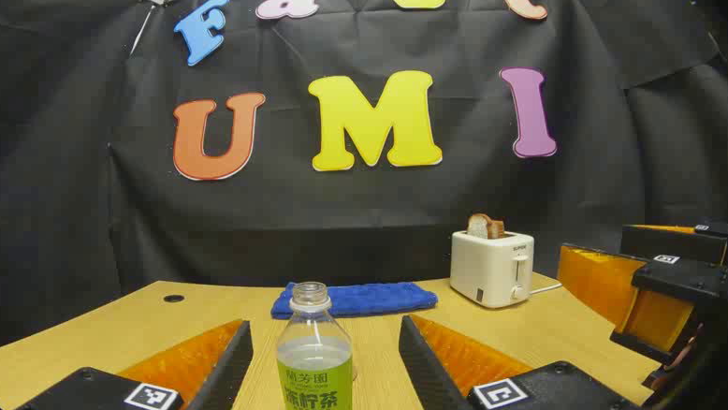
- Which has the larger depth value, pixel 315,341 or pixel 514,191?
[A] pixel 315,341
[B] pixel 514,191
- [B] pixel 514,191
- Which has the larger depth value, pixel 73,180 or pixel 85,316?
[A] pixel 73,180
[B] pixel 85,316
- [A] pixel 73,180
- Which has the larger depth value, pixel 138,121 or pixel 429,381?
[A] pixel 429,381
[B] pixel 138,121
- [B] pixel 138,121
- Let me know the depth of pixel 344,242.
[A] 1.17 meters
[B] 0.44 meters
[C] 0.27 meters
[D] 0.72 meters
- [D] 0.72 meters
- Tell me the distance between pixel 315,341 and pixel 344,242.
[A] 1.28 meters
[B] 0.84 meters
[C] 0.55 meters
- [C] 0.55 meters
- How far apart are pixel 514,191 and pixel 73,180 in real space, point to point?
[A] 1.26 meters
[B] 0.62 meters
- [A] 1.26 meters
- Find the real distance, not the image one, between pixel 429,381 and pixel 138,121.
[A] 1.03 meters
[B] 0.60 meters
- [A] 1.03 meters
